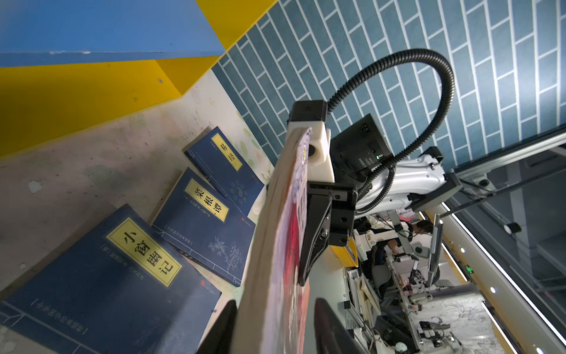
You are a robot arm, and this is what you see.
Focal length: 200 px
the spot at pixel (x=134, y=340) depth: 21.7 centimeters
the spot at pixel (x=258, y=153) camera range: 66.7 centimeters
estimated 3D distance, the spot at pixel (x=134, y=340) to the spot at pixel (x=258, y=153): 53.6 centimeters
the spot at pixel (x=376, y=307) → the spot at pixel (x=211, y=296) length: 127.3 centimeters
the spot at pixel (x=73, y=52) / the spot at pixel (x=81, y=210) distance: 16.3 centimeters
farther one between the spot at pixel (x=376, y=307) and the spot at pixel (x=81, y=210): the spot at pixel (x=376, y=307)
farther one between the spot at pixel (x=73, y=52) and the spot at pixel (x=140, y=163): the spot at pixel (x=140, y=163)
